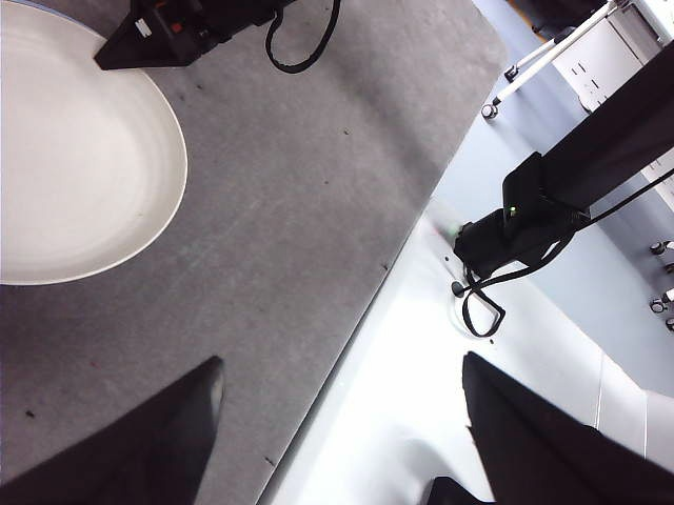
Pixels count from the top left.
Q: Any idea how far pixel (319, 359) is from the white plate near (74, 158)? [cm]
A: 24.1 centimetres.
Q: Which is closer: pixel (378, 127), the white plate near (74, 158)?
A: The white plate near (74, 158).
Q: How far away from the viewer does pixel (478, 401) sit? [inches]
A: 4.2 inches.
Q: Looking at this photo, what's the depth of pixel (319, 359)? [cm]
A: 40.6 centimetres.
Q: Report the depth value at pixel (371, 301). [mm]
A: 465 millimetres.
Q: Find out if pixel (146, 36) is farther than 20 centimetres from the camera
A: Yep.
